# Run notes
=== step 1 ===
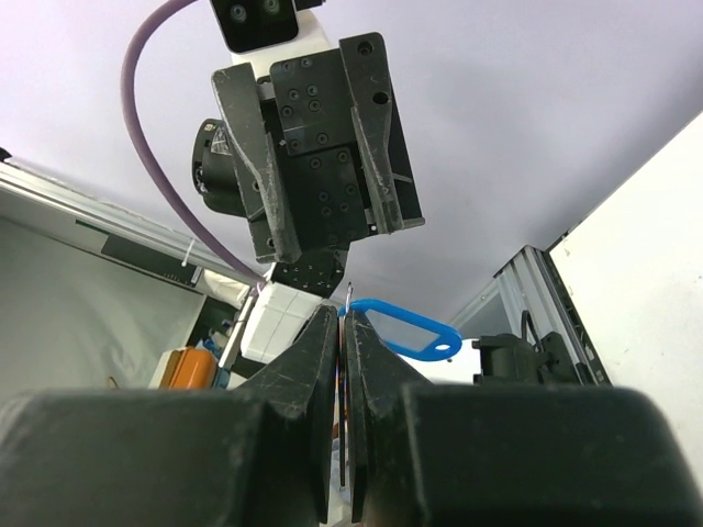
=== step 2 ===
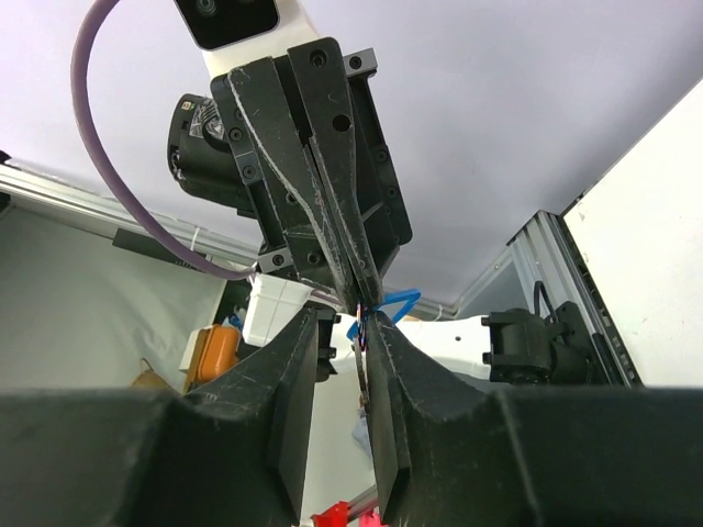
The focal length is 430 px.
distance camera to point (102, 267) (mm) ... 2871
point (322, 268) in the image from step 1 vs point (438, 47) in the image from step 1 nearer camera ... point (322, 268) in the image from step 1
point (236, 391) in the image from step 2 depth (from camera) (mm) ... 77
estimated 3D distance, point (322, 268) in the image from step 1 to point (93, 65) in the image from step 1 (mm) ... 487
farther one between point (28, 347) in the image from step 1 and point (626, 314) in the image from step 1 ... point (28, 347) in the image from step 1
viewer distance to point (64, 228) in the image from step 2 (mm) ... 2968
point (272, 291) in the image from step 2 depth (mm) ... 415
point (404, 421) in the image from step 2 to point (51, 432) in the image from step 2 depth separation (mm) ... 30
